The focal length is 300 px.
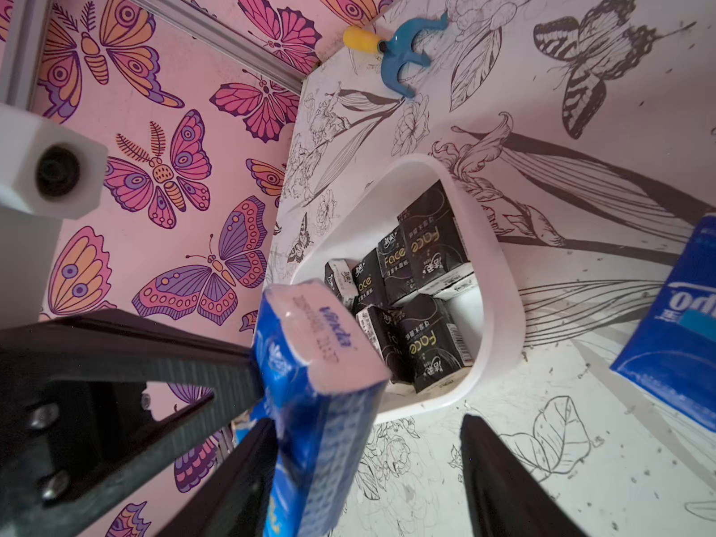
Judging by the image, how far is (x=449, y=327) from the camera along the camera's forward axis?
219mm

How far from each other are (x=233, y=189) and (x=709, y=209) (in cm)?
67.1

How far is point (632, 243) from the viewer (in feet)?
0.518

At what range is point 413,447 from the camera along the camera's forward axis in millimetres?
259

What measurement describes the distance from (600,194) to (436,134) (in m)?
0.157

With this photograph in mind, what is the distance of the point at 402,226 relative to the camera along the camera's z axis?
0.889ft

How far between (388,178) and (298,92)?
0.544 m

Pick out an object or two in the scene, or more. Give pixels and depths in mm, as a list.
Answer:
- blue packet [318, 372]: 77 mm
- white storage box [504, 298]: 170 mm

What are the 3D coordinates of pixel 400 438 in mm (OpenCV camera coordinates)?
(39, 142, 271)

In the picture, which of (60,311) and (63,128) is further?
(60,311)

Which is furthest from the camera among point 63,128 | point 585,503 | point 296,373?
point 585,503

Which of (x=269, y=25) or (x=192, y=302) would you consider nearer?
(x=269, y=25)

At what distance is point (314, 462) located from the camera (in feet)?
0.265

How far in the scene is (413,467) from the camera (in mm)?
255

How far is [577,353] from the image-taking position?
172mm

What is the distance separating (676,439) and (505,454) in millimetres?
131

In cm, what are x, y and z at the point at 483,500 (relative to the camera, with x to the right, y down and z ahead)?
(3.4, 5.8, 8.1)

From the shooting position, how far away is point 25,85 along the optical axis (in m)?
0.440
